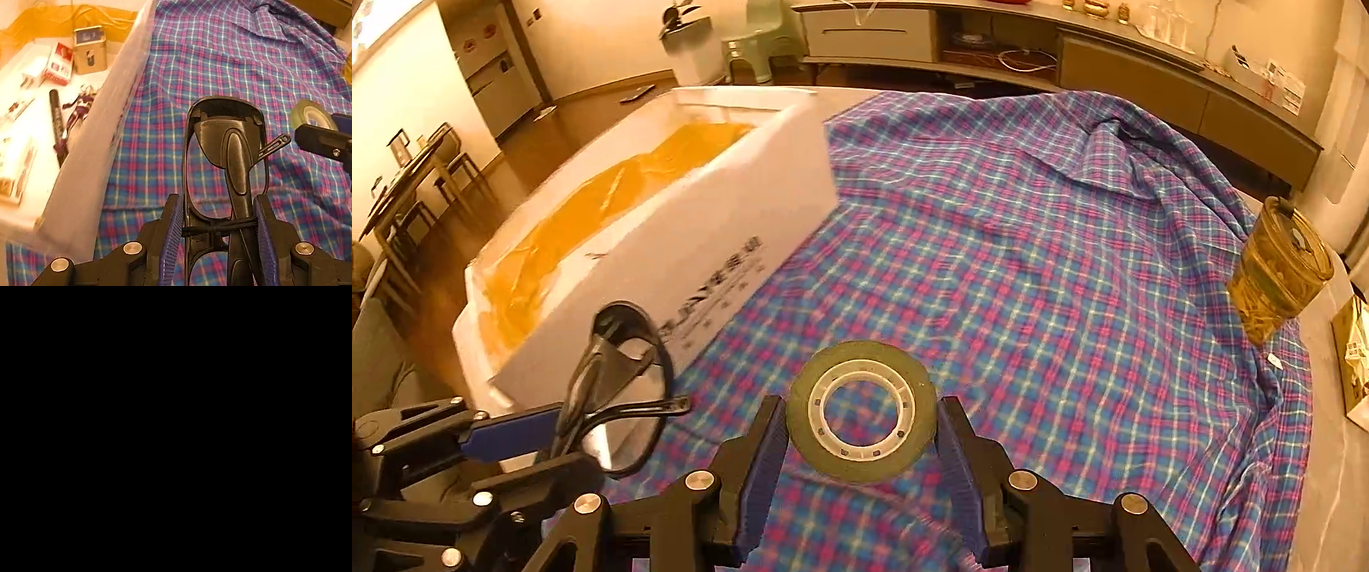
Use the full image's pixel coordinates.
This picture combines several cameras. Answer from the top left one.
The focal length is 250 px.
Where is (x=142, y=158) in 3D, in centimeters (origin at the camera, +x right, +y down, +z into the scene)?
(-3.7, 1.7, 27.1)

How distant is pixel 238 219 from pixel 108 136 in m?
0.132

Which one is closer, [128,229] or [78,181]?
[78,181]

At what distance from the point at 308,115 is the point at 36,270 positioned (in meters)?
0.275

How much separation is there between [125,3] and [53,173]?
0.776 feet

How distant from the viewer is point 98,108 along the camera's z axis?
0.158m

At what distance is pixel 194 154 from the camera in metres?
0.125

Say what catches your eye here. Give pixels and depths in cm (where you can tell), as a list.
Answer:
- white box [122, 95]
- plaid cloth [220, 51]: 41.2 cm

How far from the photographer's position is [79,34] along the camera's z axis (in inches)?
12.08

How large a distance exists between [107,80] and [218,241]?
0.402ft

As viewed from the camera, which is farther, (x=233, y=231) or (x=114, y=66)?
(x=114, y=66)

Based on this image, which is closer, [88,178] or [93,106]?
[93,106]

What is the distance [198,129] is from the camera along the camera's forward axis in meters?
0.127

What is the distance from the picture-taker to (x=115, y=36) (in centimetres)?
34.4

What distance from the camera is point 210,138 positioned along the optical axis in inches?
4.86

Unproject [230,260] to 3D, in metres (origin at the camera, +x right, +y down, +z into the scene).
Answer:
(0.023, 0.053, 0.101)

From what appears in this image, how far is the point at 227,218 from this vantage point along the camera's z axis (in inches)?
4.29

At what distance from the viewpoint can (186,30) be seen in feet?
1.417
